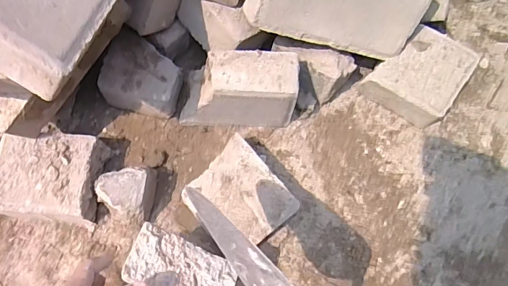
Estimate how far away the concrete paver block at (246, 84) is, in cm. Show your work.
Endpoints: (189, 85), (299, 88)
Actual span ≈ 14.8 cm
Span in the image = √((299 - 189)² + (88 - 85)²) = 110 px
Focal length ≈ 410 px
Distance = focal length × actual span / span in the image = 410 × 14.8 / 110 = 55.2 cm
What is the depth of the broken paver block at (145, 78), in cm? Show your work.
Endpoints: (102, 62), (182, 82)
Actual span ≈ 11.8 cm
Span in the image = √((182 - 102)² + (82 - 62)²) = 82 px
Distance = focal length × actual span / span in the image = 410 × 11.8 / 82 = 59.0 cm
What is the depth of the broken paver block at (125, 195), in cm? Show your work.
Endpoints: (93, 188), (156, 188)
Actual span ≈ 8.2 cm
Span in the image = 156 - 93 = 63 px
Distance = focal length × actual span / span in the image = 410 × 8.2 / 63 = 53.4 cm
